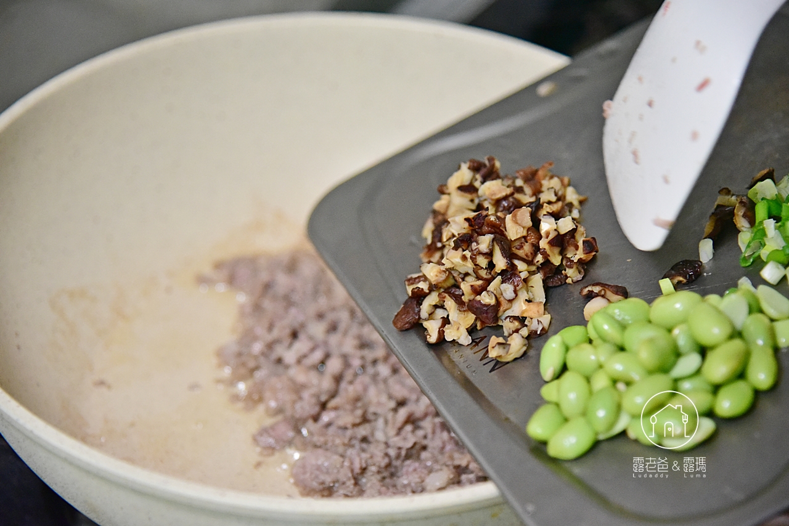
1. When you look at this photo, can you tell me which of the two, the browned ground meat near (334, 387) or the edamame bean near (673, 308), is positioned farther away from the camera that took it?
browned ground meat
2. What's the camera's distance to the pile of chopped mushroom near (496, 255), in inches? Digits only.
11.5
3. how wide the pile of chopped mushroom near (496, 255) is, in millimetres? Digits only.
66
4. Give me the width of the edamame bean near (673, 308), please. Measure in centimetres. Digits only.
0.9
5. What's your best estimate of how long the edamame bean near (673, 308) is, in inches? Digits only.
0.6
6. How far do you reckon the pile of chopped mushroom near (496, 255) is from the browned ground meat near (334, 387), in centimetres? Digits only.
9.7
